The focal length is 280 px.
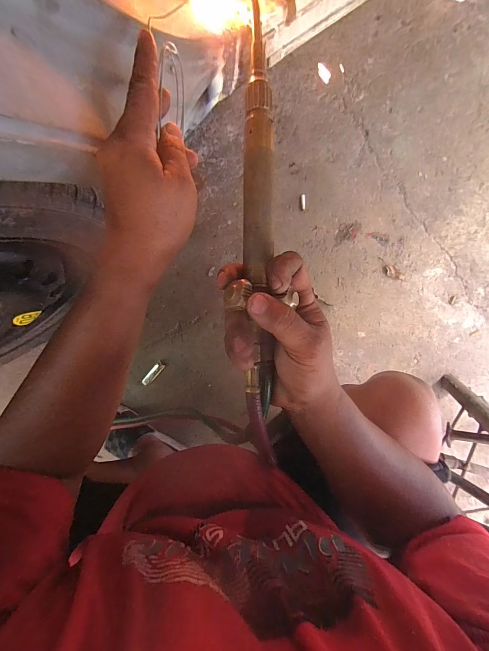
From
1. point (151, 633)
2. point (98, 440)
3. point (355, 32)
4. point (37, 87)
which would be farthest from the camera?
point (355, 32)

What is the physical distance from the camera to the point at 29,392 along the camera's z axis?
0.259 meters

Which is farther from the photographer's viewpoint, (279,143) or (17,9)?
(279,143)

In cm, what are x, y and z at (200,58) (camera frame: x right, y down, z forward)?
(-4.8, -29.8, 31.4)

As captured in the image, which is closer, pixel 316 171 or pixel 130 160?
pixel 130 160

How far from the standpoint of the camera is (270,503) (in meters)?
0.334

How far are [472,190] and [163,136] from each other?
0.775 m

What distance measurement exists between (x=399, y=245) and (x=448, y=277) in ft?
0.483

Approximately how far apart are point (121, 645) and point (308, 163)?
83.1 cm

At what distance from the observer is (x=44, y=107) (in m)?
0.191

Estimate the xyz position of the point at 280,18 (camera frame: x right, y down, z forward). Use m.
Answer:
(0.042, -0.360, 0.330)

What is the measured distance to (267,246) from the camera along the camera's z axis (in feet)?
0.841

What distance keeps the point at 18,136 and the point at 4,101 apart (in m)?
0.018

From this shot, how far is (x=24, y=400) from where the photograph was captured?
0.847 feet

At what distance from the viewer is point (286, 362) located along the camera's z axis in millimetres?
241

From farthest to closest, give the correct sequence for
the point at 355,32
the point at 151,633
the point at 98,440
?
the point at 355,32, the point at 98,440, the point at 151,633

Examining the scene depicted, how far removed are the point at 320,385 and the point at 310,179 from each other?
2.074 feet

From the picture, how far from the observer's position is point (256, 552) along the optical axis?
0.733 feet

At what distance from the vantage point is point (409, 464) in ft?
1.020

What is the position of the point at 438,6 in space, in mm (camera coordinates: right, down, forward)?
(437, -720, 634)

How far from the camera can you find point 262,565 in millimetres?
213

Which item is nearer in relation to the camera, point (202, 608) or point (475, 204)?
point (202, 608)

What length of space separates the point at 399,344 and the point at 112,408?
27.54 inches
